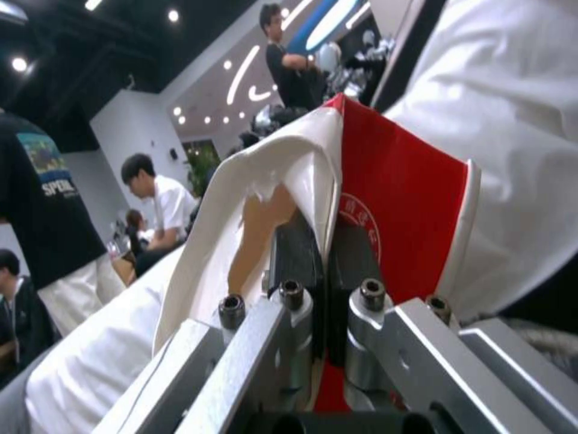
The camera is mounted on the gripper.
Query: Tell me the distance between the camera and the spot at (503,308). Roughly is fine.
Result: About 0.31 meters.
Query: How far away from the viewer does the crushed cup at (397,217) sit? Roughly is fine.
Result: About 0.16 meters.
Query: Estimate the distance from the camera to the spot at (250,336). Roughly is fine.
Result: About 0.08 meters.
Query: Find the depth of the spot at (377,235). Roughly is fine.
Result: About 0.15 meters.
